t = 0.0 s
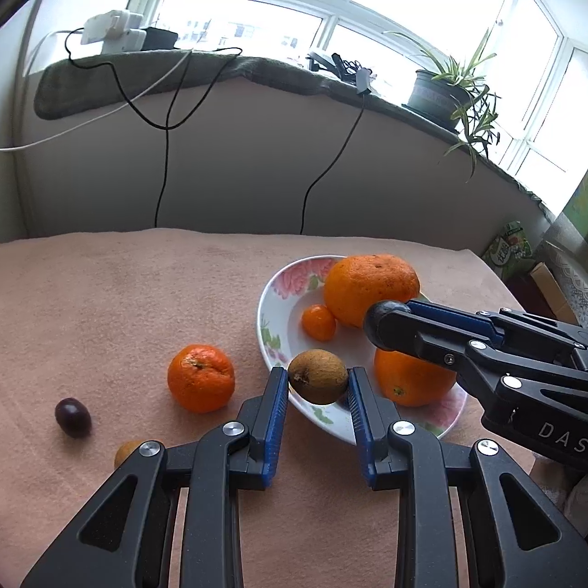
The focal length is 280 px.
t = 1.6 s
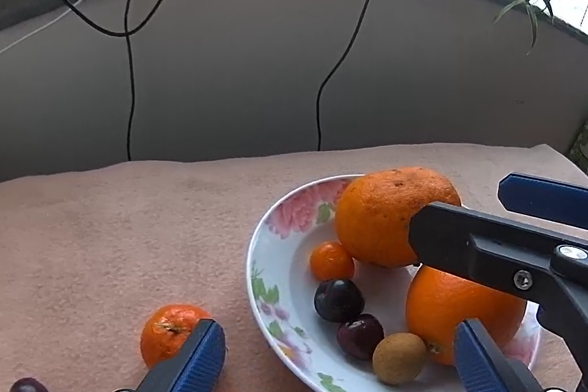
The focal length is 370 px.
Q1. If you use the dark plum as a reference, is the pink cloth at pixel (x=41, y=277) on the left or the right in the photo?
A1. left

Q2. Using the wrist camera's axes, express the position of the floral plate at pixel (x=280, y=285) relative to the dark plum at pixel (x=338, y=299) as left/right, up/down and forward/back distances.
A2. left: 3.1 cm / up: 0.6 cm / forward: 0.4 cm

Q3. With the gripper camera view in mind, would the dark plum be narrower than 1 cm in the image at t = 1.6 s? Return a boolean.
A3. false

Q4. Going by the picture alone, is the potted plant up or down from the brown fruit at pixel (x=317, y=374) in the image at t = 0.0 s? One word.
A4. up

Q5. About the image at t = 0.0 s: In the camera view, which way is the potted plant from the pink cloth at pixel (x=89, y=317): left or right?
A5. right

